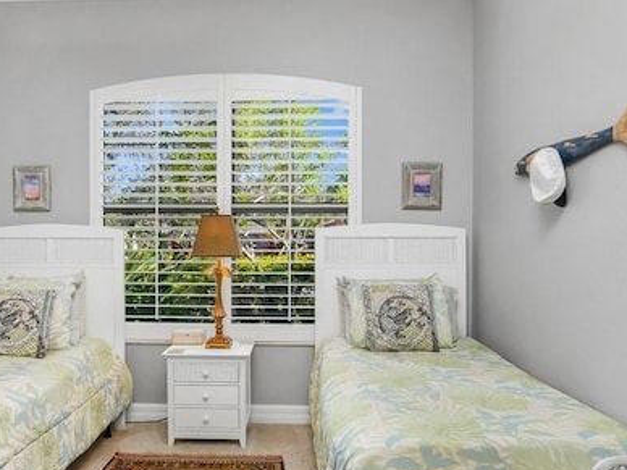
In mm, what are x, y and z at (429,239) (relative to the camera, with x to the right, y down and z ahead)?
(715, 32, 3706)

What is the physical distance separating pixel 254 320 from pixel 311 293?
40 cm

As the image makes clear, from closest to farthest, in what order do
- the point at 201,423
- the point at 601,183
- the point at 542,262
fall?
the point at 601,183, the point at 542,262, the point at 201,423

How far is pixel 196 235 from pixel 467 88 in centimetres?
194

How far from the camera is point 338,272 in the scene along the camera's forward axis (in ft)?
12.0

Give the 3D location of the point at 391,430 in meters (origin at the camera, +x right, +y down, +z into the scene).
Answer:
(0.23, 0.59, 1.78)

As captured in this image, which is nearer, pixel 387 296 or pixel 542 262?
pixel 542 262

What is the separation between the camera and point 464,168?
12.4 feet

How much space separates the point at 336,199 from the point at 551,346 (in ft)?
5.25

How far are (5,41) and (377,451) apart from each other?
3.54m

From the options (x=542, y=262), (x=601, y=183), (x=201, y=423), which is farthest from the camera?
(x=201, y=423)

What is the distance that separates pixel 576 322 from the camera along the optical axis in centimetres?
240

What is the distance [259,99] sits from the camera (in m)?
3.71

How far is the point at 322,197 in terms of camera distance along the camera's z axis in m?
3.73

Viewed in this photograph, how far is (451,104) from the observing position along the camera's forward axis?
12.4ft

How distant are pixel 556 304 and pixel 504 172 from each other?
0.89 m

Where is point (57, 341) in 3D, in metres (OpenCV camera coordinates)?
(-1.39, 0.58, 3.04)

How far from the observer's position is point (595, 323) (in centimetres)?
225

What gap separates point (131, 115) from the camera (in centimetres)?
369

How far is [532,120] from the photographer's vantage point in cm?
284

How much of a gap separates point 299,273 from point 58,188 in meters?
1.67

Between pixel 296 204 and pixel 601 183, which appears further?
pixel 296 204

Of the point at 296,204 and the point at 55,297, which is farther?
the point at 296,204
